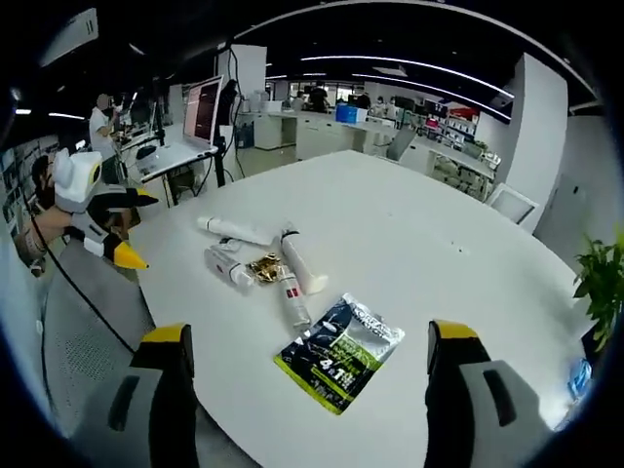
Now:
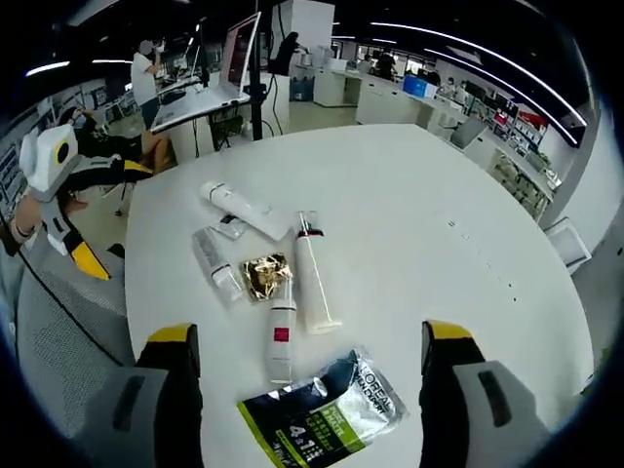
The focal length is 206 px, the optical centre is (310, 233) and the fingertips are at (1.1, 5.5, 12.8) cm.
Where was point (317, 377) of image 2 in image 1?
[325, 321]
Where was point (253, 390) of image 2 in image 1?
[282, 342]
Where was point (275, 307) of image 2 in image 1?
[282, 278]
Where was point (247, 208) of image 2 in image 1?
[239, 229]
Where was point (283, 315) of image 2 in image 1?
[289, 281]
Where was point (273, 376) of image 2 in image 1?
[295, 320]
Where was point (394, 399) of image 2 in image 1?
[386, 323]
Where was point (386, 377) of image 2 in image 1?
[373, 311]
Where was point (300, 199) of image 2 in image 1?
[275, 218]
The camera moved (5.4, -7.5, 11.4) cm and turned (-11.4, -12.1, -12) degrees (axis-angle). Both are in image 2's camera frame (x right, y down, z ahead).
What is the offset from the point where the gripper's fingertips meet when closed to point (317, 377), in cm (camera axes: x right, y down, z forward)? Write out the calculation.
Same point in image 1: (325, 321)
Lens distortion: too large to triangulate
Depth by eye ≈ 18.1 cm
Right of the camera ≈ 0.8 cm
Down from the camera ≈ 15.5 cm
Offset = (right, down, depth) - fingertips = (0.8, 15.5, 18.1) - (1.1, 5.5, 12.8) = (-0.3, 10.0, 5.3) cm
Between the fingers? no
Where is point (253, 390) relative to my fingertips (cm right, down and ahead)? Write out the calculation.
Same point in image 1: (282, 342)
Lens distortion: too large to triangulate
Depth by eye ≈ 16.7 cm
Right of the camera ≈ -6.0 cm
Down from the camera ≈ 16.8 cm
Offset = (right, down, depth) - fingertips = (-6.0, 16.8, 16.7) - (1.1, 5.5, 12.8) = (-7.1, 11.3, 3.9) cm
Between the fingers? no
